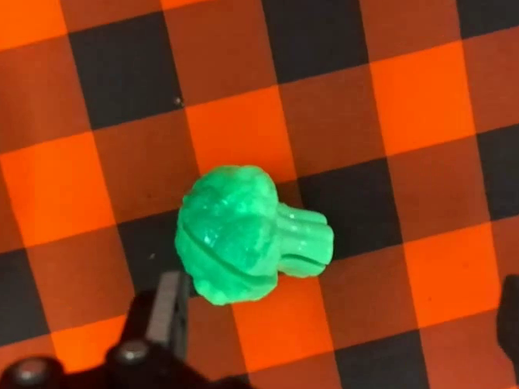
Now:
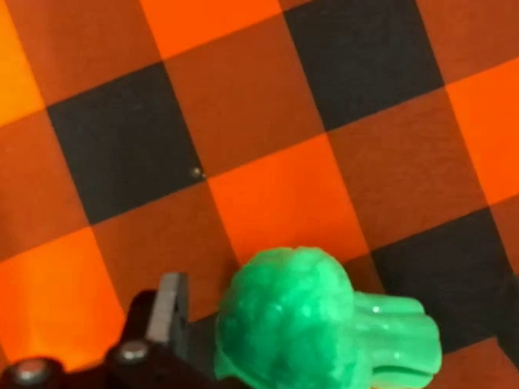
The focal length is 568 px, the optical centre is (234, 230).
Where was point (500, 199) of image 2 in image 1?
[394, 152]
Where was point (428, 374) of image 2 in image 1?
[322, 264]
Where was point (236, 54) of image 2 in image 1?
[219, 15]
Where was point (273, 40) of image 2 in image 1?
[249, 8]
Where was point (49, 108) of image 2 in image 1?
[70, 34]
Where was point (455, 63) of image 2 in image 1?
[379, 46]
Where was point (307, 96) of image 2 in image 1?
[268, 55]
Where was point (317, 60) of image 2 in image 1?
[279, 28]
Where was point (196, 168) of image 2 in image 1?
[178, 98]
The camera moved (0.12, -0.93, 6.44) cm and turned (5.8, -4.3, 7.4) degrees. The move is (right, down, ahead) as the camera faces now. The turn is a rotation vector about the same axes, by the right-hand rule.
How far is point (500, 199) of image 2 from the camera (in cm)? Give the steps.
Same point in image 1: (394, 152)
Lens distortion: small
Without the rotation = (394, 152) rotated by (-5.8, 4.3, -7.4) degrees = (431, 186)
Parallax in x = 431 - 500 = -69 px
Pixels from centre = 431 - 234 = 197 px
Depth = (focal length × move right - pixels from centre × move ahead) / parallax = (568 × 0.12 - 197 × 6.44) / (-69) = (68.16 - 1268.68) / (-69) = -1200.52 / (-69) = 17.4 cm
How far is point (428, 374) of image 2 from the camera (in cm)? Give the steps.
Same point in image 1: (322, 264)
Lens distortion: small
Without the rotation = (322, 264) rotated by (-5.8, 4.3, -7.4) degrees = (375, 308)
Parallax in y = 308 - 374 = -66 px
Pixels from centre = 308 - 230 = 78 px
Depth = (focal length × move down - pixels from centre × move ahead) / parallax = (568 × (-0.93) - 78 × 6.44) / (-66) = (-528.24 - 502.32) / (-66) = -1030.56 / (-66) = 15.6 cm
